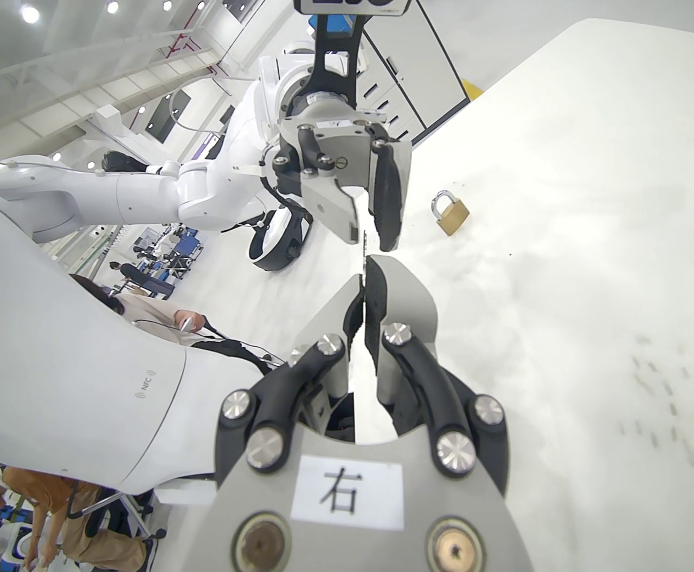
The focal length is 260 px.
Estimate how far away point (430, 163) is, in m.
0.514
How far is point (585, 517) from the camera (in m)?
0.151
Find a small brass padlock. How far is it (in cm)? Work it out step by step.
Location: (454, 215)
Edges: (437, 220), (460, 200)
Size in pixels = √((460 − 437)² + (220 − 200)²) = 30 px
Physical size ≈ 4.1 cm
Distance from the camera = focal length × physical size ÷ size in pixels = 260 × 4.1 ÷ 30 = 35.5 cm
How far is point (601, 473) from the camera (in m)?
0.158
